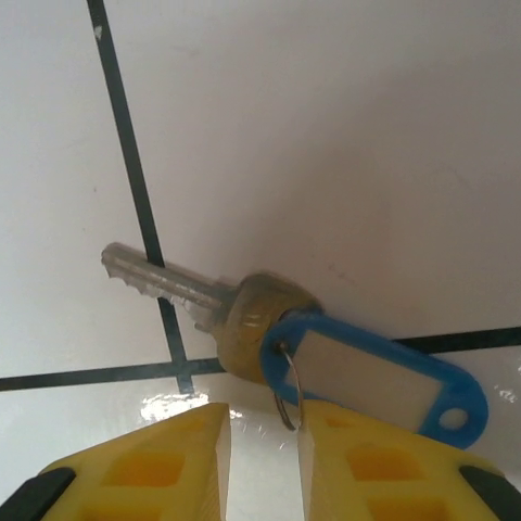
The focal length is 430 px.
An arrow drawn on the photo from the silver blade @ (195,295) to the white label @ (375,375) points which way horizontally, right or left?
Right.
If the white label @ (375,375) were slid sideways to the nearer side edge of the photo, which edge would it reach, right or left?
Right.
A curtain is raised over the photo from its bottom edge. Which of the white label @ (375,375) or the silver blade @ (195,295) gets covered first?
The white label.
